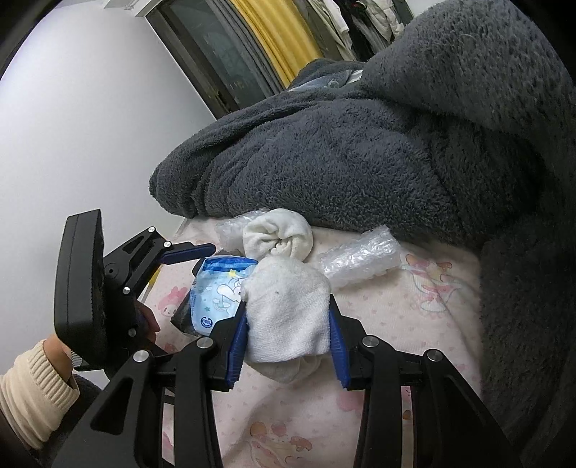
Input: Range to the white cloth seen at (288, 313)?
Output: 96 mm
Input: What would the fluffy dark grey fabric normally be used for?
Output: It looks like a towel or blanket, so it would be used for drying off or keeping warm.
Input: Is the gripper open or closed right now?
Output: The gripper is closed around a bunched-up white item.
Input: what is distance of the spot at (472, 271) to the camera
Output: 126 mm
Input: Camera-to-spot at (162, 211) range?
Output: 1338 mm
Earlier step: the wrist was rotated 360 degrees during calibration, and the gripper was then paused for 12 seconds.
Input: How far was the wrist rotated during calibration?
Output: The wrist was rotated 360 degrees.
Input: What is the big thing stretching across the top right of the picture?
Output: It is a thick, fluffy dark grey towel or blanket.
